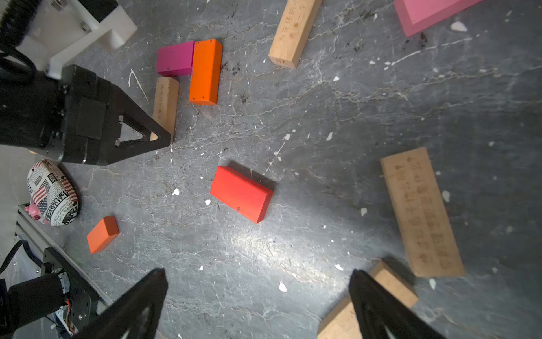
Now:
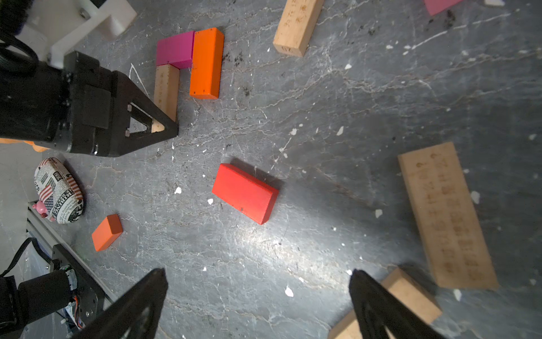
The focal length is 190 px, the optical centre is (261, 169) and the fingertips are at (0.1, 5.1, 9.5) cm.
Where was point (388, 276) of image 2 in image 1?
[373, 269]
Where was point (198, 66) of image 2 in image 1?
[197, 74]
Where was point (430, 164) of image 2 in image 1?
[407, 166]
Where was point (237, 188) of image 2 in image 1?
[234, 189]
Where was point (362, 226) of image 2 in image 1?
[349, 223]
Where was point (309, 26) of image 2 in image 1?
[301, 41]
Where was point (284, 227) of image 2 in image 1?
[278, 226]
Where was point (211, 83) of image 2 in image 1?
[210, 90]
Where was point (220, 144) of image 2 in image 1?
[217, 148]
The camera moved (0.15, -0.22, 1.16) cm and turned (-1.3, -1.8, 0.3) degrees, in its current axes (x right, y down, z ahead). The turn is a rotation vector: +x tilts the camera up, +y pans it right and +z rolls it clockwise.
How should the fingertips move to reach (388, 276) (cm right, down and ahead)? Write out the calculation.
In image 1: (373, 269)
Lens distortion: small
With the camera's turn undone = (373, 269) rotated by (1.3, 1.8, -0.3) degrees = (380, 265)
Parallax in y = 265 - 276 = -11 px
Pixels from centre = 265 - 169 = 96 px
Depth = (focal length × move down - pixels from centre × move ahead) / parallax = (190 × (-0.22) - 96 × 1.16) / (-11) = (-41.8 - 111.36) / (-11) = -153.16 / (-11) = 13.9 cm
Right of the camera ≈ 9.4 cm
Down from the camera ≈ 7.3 cm
From the fingertips = (right, down, depth) - fingertips = (9.4, 7.3, 13.9) - (0.1, 5.1, 9.5) = (9.3, 2.2, 4.4) cm
If I closed now, would that point be between the fingertips? no
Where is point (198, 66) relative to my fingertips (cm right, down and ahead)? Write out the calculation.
In image 1: (197, 74)
Lens distortion: small
With the camera's turn undone = (197, 74) rotated by (1.3, 1.8, -0.3) degrees = (202, 70)
Parallax in x = 202 - 198 = 4 px, too small to triangulate
Depth by eye ≈ 19.4 cm
Right of the camera ≈ -6.4 cm
Down from the camera ≈ -9.8 cm
From the fingertips = (right, down, depth) - fingertips = (-6.4, -9.8, 19.4) - (0.1, 5.1, 9.5) = (-6.5, -14.9, 9.9) cm
If I closed now, would that point be between the fingertips? no
